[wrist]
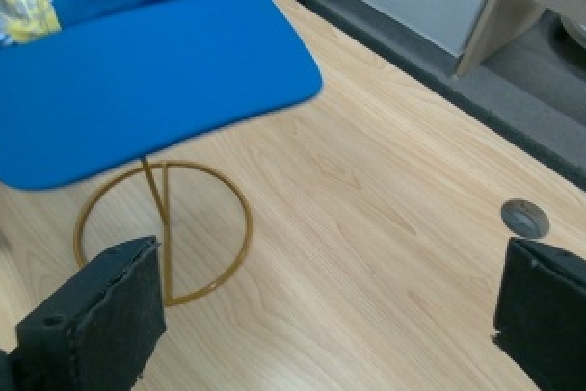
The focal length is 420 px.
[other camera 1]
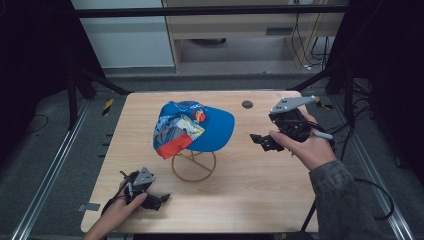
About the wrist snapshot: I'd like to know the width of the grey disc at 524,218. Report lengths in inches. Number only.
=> 1.8
